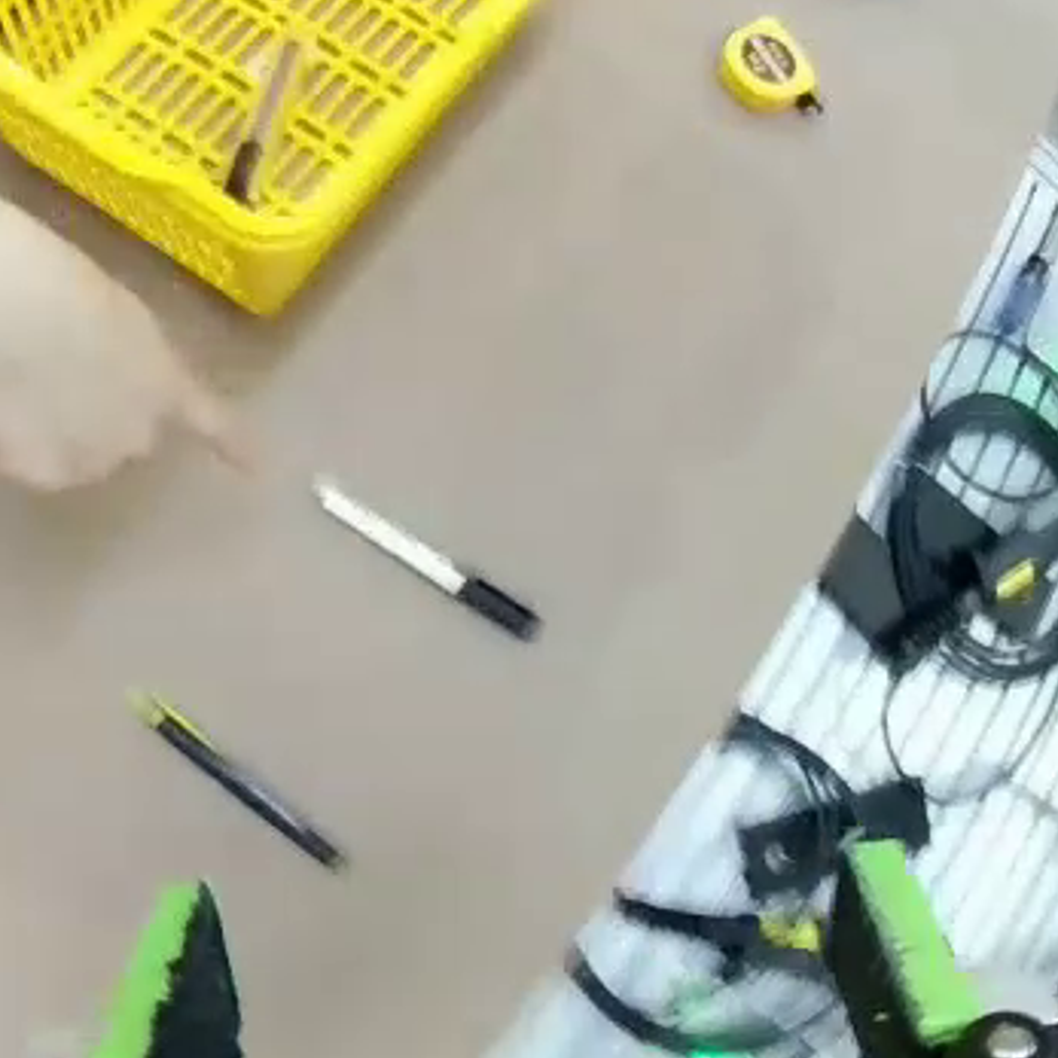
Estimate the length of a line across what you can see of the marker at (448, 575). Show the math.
Physical size ≈ 13.5 cm
Edges: (316, 493), (536, 630)
Apparent size = sqrt((536 - 316)^2 + (630 - 493)^2) = 259 px
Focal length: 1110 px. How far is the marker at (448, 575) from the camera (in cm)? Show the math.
Depth = focal length * physical size / apparent size = 1110 * 13.5 / 259 = 57.9 cm
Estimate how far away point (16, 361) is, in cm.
37.8
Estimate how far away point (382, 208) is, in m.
0.608
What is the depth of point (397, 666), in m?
0.569
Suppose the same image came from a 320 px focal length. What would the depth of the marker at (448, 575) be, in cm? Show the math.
Depth = focal length * physical size / apparent size = 320 * 13.5 / 259 = 16.7 cm
